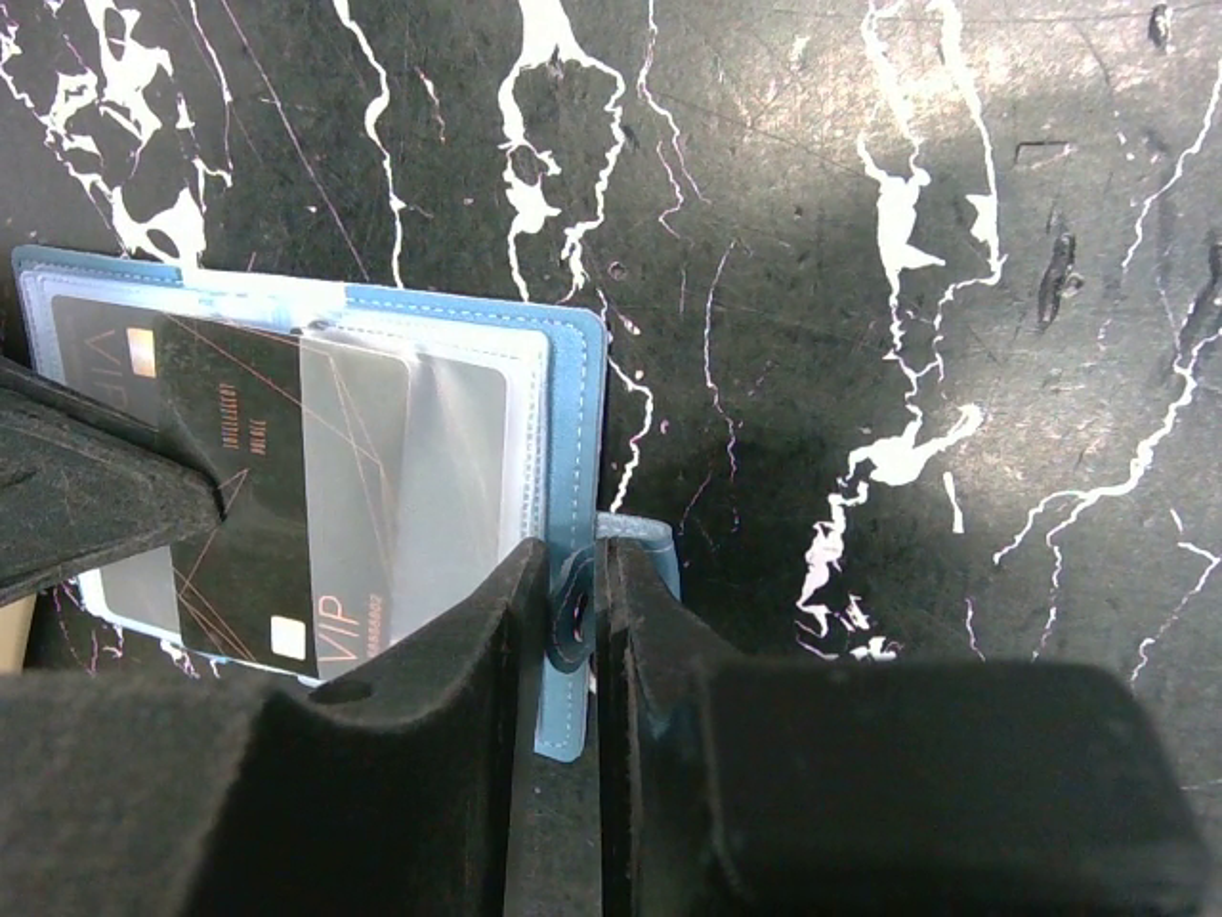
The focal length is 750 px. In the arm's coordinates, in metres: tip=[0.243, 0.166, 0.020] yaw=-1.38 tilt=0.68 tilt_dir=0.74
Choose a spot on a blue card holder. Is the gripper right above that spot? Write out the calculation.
Blue card holder: at (260, 300)
Spot straight below the gripper: (577, 545)
Gap right in the image ≈ -0.077 m
Gap up in the image ≈ 0.045 m
Image right, in the arm's axes = (cos(yaw), sin(yaw)) = (cos(-1.38), sin(-1.38)) = (0.190, -0.982)
Image up, in the arm's axes = (-sin(yaw), cos(yaw)) = (0.982, 0.190)
Move = gap right × image right + gap up × image up = -0.077 × (0.190, -0.982) + 0.045 × (0.982, 0.190) = (0.030, 0.084) m
New position = tip + move = (0.243, 0.166) + (0.030, 0.084) = (0.273, 0.250) m
Distance to move = √(0.030² + 0.084²) = 0.089 m
Lined up (within 0.02 m)? 0.089 ≥ 0.02, so no
